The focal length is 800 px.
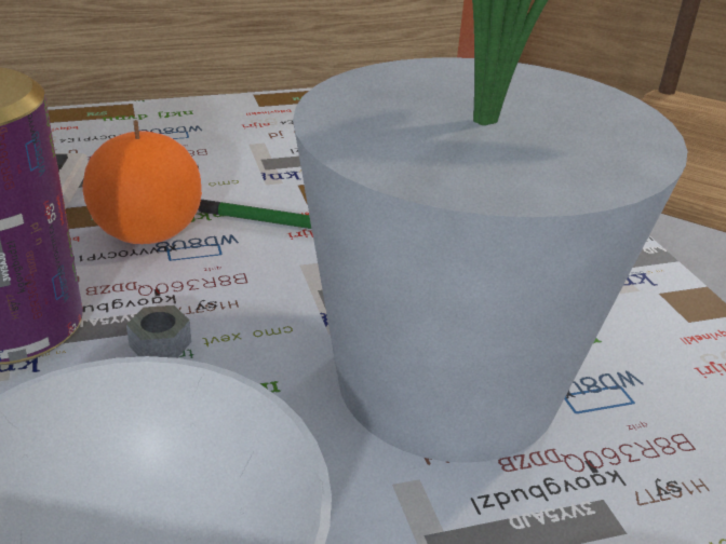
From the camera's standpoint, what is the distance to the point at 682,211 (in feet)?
3.656

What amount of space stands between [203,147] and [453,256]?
351 mm

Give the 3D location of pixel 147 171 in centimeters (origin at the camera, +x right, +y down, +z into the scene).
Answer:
(-11.4, -5.3, 41.9)

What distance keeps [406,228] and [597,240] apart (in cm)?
6.0

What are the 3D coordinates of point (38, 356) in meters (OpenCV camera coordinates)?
(-0.152, 0.040, 0.368)

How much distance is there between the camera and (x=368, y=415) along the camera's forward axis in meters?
0.335

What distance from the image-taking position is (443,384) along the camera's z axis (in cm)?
29.9

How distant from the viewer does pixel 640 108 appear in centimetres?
31.9

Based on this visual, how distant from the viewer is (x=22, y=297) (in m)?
0.345

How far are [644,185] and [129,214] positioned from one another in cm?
26.6

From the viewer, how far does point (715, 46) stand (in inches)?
95.43

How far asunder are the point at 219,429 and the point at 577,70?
8.519ft

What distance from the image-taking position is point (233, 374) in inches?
11.46

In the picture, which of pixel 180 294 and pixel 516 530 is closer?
pixel 516 530

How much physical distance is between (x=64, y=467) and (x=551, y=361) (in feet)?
0.600

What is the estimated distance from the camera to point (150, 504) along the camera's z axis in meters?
0.296

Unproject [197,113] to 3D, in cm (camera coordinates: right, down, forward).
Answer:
(-12.8, -12.2, 61.5)

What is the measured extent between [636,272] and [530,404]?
176mm

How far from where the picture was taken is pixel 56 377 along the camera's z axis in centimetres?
28.5

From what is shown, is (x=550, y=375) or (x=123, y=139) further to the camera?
(x=123, y=139)

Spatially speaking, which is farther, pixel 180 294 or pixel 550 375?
pixel 180 294
